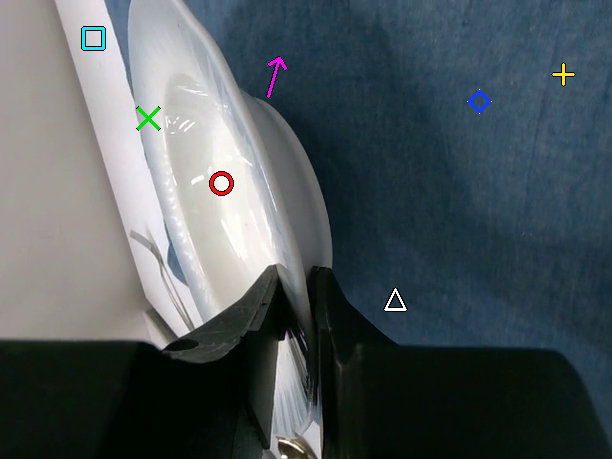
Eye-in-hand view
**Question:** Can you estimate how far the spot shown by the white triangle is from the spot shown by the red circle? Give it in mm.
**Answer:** roughly 130 mm

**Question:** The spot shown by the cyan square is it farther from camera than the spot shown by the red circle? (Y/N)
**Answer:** Y

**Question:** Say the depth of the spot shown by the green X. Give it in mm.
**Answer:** roughly 231 mm

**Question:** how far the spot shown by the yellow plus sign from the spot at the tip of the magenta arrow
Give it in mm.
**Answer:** roughly 121 mm

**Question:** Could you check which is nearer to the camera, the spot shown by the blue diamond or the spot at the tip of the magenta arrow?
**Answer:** the spot shown by the blue diamond

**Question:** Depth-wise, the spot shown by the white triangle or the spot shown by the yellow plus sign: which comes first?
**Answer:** the spot shown by the yellow plus sign

